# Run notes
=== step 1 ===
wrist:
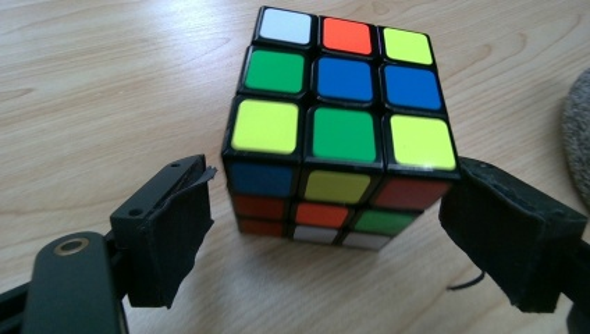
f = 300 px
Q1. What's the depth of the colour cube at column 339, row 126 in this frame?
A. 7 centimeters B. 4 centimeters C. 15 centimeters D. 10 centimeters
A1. A

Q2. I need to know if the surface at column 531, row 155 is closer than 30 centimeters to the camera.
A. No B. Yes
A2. B

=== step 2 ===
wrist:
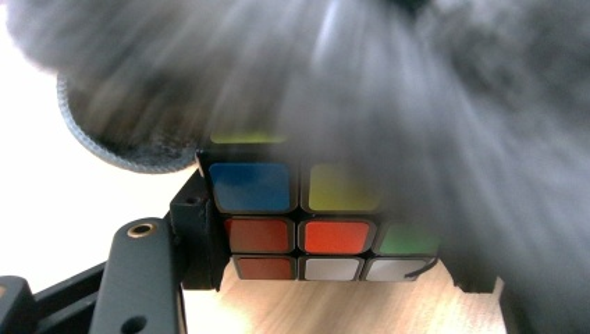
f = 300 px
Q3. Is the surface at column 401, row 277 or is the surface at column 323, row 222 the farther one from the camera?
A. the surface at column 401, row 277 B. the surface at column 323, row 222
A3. A

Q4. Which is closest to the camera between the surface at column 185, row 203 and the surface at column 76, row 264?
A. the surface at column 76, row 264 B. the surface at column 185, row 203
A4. B

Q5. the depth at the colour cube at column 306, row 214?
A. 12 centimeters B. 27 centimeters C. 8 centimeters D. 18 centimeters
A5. C

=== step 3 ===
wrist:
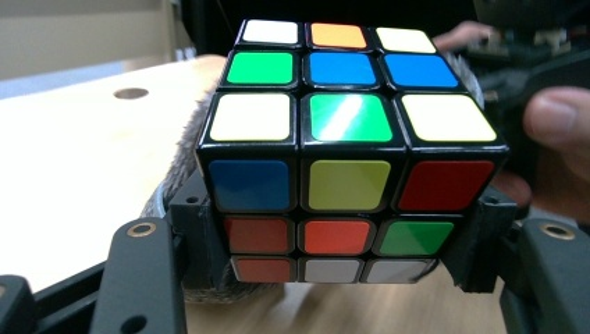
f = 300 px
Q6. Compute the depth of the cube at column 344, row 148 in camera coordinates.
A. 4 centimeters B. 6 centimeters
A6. B

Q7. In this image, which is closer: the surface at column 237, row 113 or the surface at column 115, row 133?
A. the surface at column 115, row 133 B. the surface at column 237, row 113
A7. B

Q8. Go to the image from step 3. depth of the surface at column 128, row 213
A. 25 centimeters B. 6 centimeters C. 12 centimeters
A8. A

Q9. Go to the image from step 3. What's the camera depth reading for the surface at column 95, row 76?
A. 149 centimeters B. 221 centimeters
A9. A

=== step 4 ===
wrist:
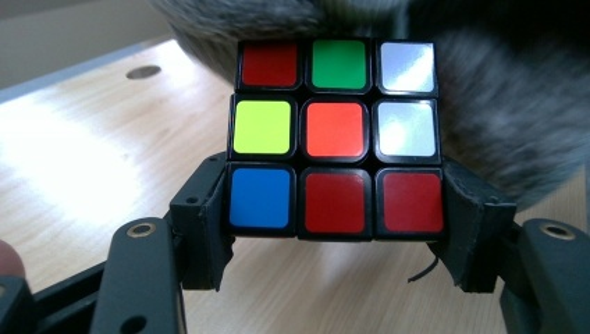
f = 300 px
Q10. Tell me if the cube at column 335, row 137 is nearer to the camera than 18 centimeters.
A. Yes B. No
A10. A

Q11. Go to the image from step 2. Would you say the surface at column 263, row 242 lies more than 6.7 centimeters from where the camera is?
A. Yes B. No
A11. A

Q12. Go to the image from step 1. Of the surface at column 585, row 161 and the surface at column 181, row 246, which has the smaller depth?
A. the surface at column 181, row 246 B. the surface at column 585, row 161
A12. A

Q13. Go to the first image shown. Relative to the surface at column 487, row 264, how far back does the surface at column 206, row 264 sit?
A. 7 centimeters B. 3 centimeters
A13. B

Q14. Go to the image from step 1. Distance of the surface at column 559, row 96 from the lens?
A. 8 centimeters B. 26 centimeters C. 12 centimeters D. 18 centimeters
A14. D

